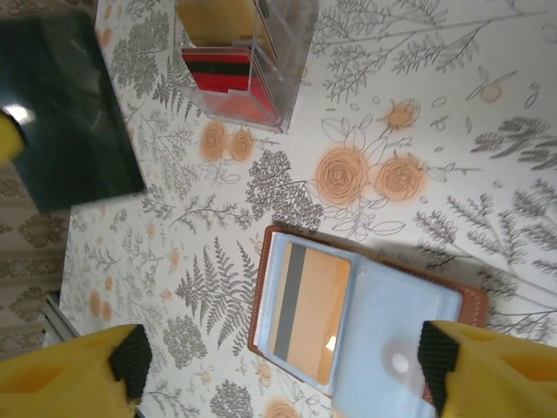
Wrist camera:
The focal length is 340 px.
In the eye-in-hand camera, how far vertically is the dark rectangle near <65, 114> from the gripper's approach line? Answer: up: 4.6 centimetres
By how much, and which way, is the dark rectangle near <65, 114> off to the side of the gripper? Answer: left: 9.8 centimetres
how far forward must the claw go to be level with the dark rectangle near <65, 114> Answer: 8.6 centimetres
